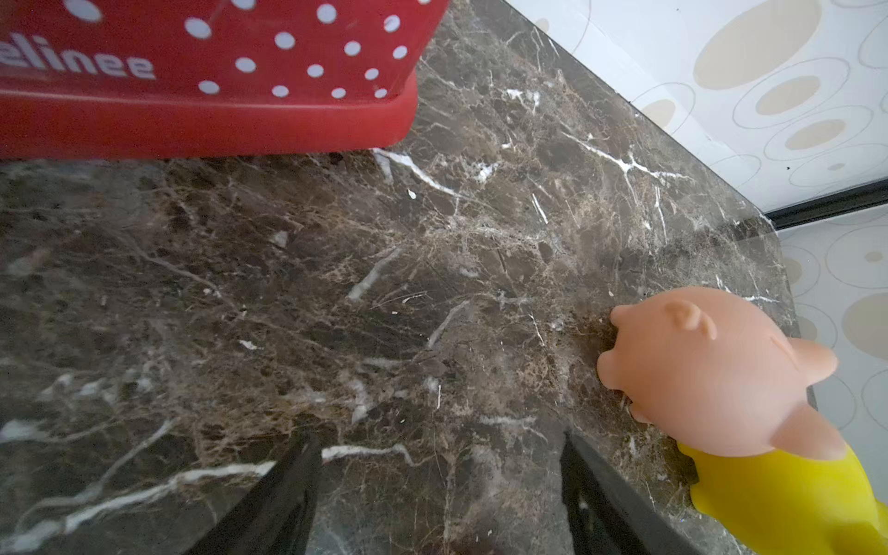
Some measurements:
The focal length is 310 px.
[request] In a left-right flipped copy of this picture, which side would the yellow piggy bank at (787, 500) be on relative to the red polka-dot toaster at (192, 72), left or right?
[reply] left
[request] If the red polka-dot toaster at (192, 72) were pushed directly away from the peach-pink piggy bank at (711, 370), would it move to the right or left in the image?
[reply] left
[request] Should the photographer's focus distance for the red polka-dot toaster at (192, 72) be set farther or nearer compared with that for the peach-pink piggy bank at (711, 370)?
[reply] nearer
